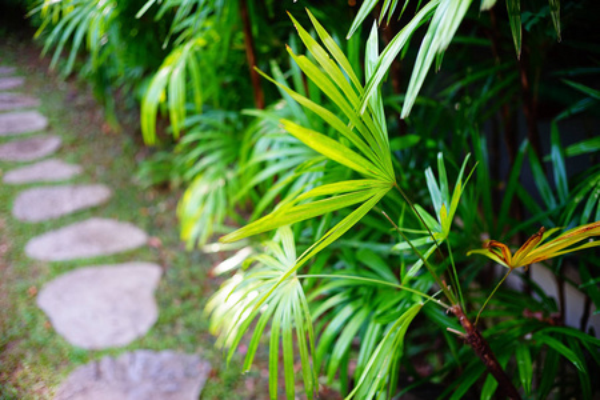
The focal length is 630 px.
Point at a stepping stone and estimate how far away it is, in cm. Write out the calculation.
Location: (103, 304)
Opposite edges: (46, 312), (154, 296)
Apparent span = sqrt((154 - 46)^2 + (312 - 296)^2) = 109 px
Physical span ≈ 40.0 cm
Depth = focal length * physical span / apparent span = 630 * 40.0 / 109 = 231.2 cm
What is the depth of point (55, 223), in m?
2.569
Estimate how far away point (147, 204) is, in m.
3.016
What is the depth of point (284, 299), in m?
1.408
